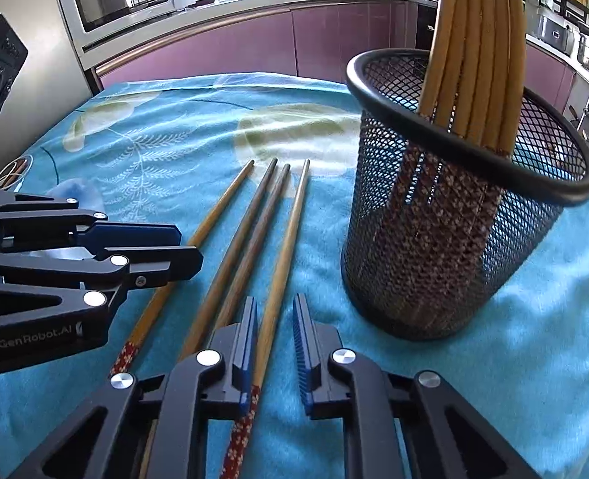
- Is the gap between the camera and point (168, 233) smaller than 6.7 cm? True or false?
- false
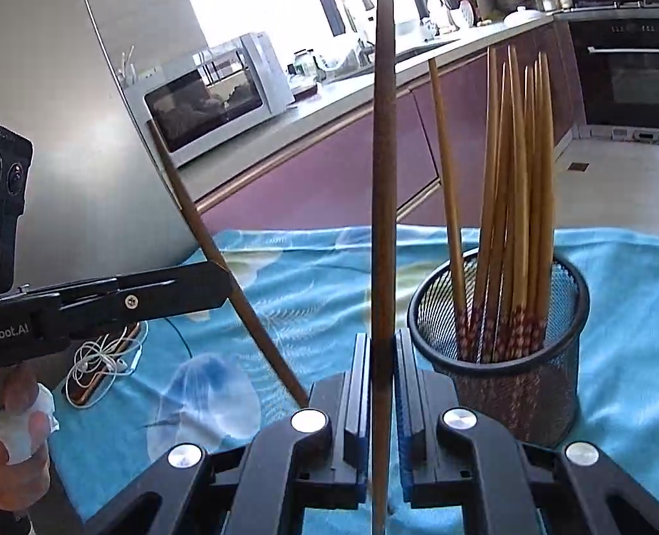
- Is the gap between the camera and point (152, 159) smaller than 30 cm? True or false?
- false
